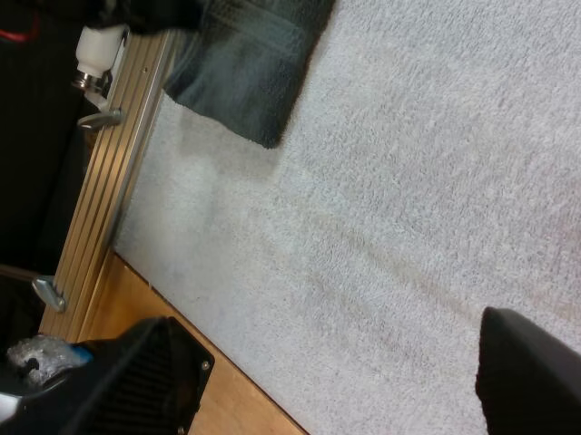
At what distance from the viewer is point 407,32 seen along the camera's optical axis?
1.311 ft

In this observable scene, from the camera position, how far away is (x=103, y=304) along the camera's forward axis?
0.631 m

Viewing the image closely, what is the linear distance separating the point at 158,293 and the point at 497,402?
49.4 centimetres

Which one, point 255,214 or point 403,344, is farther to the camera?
point 255,214

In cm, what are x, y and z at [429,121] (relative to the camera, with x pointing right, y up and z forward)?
(9.0, 7.1, 37.9)

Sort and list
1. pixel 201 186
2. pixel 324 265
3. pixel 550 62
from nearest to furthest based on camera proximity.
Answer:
pixel 550 62, pixel 324 265, pixel 201 186

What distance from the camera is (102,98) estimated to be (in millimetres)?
647

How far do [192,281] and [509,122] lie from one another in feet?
1.048

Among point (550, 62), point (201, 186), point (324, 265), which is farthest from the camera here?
point (201, 186)

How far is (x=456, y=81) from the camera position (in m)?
0.369

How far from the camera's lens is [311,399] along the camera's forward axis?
420mm

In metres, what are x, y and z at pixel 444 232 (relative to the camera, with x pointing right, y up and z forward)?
(0.096, -0.004, 0.361)

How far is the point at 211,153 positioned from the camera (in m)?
0.529

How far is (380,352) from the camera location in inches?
15.08

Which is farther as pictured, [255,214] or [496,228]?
[255,214]

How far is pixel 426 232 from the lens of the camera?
1.212 feet

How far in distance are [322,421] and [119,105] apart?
0.412 metres

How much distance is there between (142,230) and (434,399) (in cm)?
36.1

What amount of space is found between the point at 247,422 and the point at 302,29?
1.064 ft

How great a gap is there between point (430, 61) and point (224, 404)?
1.071ft

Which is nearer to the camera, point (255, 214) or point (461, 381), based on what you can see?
point (461, 381)

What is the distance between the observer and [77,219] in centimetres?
66.5

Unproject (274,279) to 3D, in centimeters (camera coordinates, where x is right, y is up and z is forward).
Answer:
(-1.9, -4.5, 45.7)
